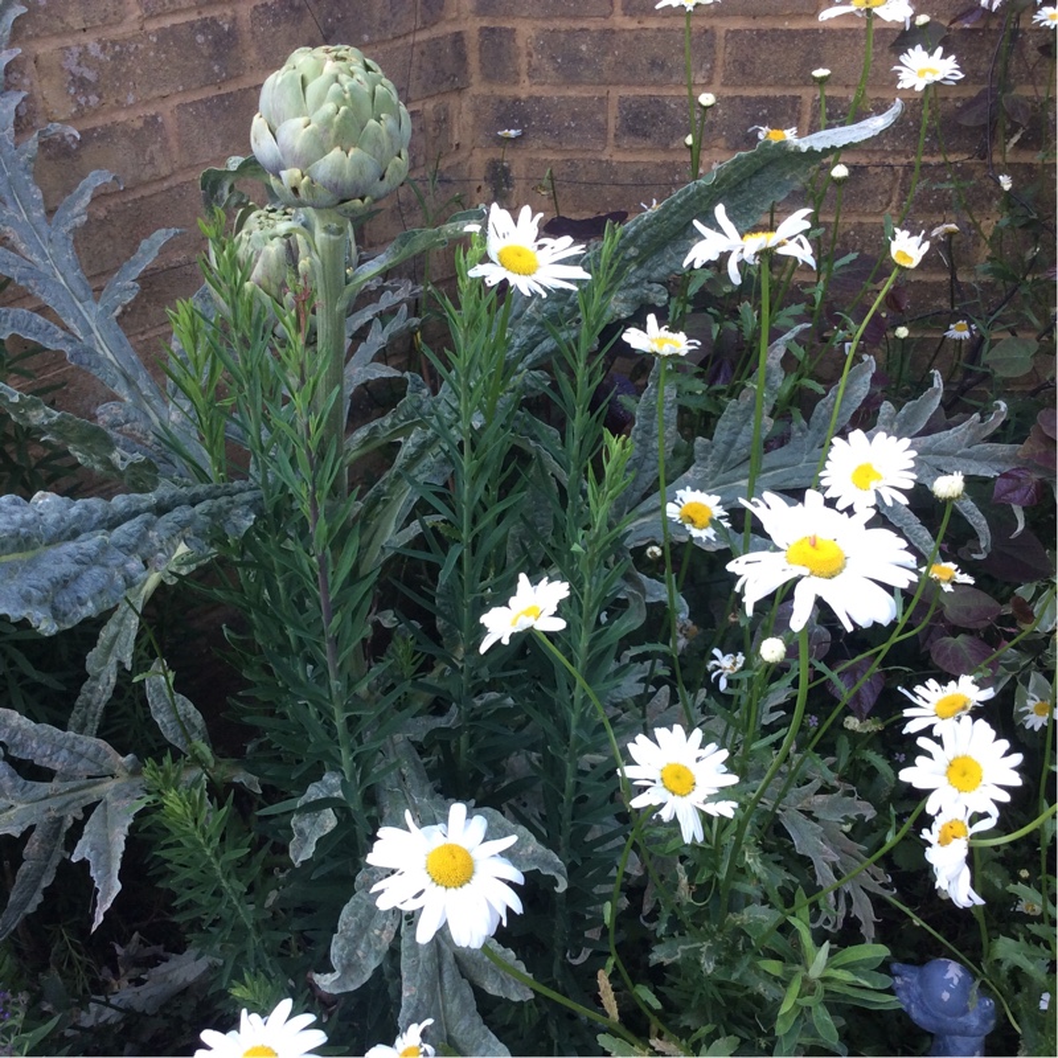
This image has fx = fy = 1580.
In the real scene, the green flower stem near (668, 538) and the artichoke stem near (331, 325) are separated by 26.7 cm, point to point.
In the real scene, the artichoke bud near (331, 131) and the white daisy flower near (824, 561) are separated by 39.9 cm, point to point.
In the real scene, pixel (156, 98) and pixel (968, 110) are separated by 78.8 cm, point to point.
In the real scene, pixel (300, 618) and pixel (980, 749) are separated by 41.8 cm, point to point.
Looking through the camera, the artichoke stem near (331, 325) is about 106.2 cm away.
